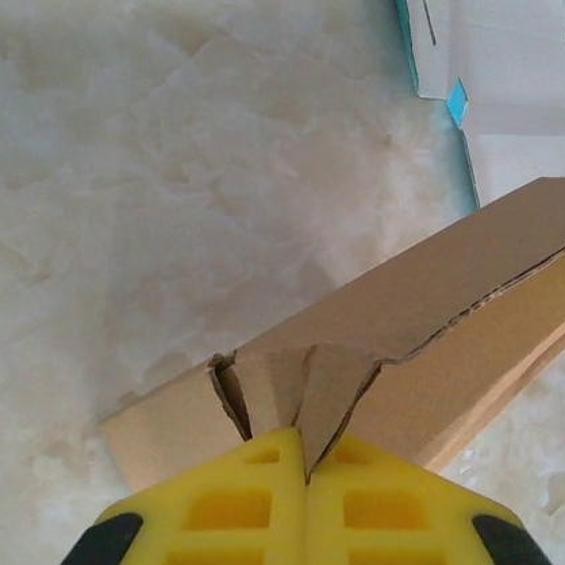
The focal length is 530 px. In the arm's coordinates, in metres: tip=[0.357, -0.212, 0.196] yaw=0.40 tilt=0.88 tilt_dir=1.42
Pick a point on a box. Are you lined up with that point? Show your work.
Box: at (460, 287)
Where the gripper would land, going straight down: (93, 425)
Error right in the picture ≈ 0.034 m
Error up in the picture ≈ 0.034 m
Picture right, in the arm's axes = (cos(yaw), sin(yaw)) = (cos(0.40), sin(0.40)) = (0.921, 0.389)
Picture up, in the arm's axes = (-sin(yaw), cos(yaw)) = (-0.389, 0.921)
Move = error right × picture right + error up × picture up = 0.034 × (0.921, 0.389) + 0.034 × (-0.389, 0.921) = (0.018, 0.045) m
New position = tip + move = (0.357, -0.212) + (0.018, 0.045) = (0.375, -0.167) m
Length of the move = √(0.018² + 0.045²) = 0.048 m
Lined up (within 0.02 m)? 0.048 ≥ 0.02, so no
